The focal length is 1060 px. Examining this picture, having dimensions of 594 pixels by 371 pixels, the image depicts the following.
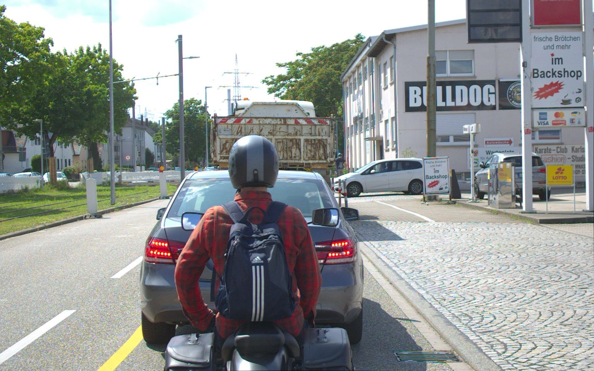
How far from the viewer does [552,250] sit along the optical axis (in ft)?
55.2

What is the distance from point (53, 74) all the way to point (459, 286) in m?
52.1

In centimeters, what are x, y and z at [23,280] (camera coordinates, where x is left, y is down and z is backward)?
(363, 131, -1416)

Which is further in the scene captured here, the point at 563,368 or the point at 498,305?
the point at 498,305

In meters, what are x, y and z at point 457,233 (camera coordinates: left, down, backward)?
(-3.29, 1.04, -21.47)

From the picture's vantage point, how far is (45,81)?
62.2 m

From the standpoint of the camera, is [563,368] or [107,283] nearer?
[563,368]

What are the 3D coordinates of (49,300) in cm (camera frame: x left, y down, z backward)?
(280, 134, -1205)

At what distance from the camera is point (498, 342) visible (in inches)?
346

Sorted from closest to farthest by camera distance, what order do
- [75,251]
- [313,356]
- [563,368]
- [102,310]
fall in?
[313,356], [563,368], [102,310], [75,251]

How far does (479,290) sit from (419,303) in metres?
1.06

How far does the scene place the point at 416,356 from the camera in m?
8.63

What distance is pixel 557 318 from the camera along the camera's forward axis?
10105 mm

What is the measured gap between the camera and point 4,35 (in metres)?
57.8

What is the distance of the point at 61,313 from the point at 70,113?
2507 inches

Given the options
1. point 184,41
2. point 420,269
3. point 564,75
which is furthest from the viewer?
point 184,41

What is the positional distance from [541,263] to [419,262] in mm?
1863

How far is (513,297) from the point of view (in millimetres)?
11714

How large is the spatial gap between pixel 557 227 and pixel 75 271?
1101 centimetres

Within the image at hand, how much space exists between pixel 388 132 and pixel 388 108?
1.34m

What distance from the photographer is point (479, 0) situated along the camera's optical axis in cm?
2542

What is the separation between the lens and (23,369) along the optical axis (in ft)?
26.0

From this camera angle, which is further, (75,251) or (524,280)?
(75,251)
